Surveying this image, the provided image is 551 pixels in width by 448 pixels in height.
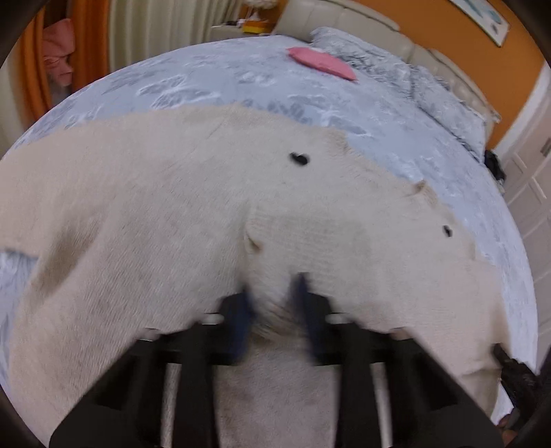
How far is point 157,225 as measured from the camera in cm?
12.9

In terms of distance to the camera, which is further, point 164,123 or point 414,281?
point 164,123

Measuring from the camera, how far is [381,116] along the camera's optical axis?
0.413 m

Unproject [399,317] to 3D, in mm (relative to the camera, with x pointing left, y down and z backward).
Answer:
(-98, 73, -134)

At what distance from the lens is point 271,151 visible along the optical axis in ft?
0.640

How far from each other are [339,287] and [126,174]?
0.190m

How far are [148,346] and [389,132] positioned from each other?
47.5 cm

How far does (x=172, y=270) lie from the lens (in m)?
0.116

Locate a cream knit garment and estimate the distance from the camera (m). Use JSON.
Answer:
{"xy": [155, 192], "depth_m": 0.142}

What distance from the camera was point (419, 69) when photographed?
775mm

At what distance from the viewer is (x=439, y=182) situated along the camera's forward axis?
0.318m

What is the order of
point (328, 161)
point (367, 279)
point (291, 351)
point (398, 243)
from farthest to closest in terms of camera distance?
point (328, 161)
point (398, 243)
point (367, 279)
point (291, 351)

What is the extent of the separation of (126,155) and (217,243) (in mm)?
128

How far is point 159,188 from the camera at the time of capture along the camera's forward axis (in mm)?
145

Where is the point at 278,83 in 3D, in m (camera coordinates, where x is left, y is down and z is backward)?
(-0.007, -0.264, -0.339)

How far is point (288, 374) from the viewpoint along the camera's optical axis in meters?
0.098

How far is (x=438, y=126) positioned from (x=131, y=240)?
1.165 meters

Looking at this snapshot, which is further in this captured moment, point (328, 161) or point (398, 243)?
point (328, 161)
